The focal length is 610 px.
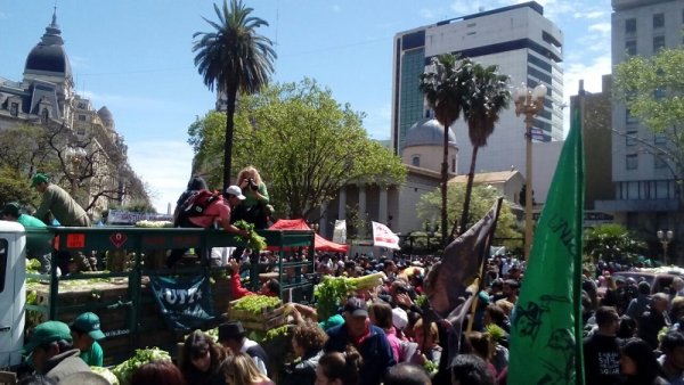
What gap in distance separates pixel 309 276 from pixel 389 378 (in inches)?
239

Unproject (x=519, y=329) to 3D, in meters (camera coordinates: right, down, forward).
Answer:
(0.97, 0.75, 3.34)

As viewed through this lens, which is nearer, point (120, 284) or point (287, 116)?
point (120, 284)

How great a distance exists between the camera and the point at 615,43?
6700 centimetres

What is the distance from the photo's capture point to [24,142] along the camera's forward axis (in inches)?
1750

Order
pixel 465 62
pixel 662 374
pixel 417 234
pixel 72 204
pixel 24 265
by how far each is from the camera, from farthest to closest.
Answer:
pixel 417 234
pixel 465 62
pixel 72 204
pixel 24 265
pixel 662 374

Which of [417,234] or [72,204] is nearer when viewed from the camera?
[72,204]

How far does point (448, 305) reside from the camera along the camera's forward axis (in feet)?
16.6

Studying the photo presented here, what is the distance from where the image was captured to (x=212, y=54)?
31.3 meters

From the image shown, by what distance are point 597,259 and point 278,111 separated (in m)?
22.5

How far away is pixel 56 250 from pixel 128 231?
0.74 meters

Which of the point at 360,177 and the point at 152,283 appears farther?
the point at 360,177

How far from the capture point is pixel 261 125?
36906 millimetres

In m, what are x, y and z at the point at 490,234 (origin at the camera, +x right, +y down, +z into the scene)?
(1.30, 0.36, 5.31)

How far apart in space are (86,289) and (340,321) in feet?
8.11

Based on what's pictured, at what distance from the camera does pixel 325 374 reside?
387 centimetres

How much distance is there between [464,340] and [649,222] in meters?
67.6

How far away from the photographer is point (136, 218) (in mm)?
40062

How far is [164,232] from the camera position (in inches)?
247

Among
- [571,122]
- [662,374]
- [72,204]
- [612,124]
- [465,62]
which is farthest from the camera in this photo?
[612,124]

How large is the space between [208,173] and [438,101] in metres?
17.9

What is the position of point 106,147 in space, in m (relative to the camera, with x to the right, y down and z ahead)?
(-18.00, -3.44, 46.53)

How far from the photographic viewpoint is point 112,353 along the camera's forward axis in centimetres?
559
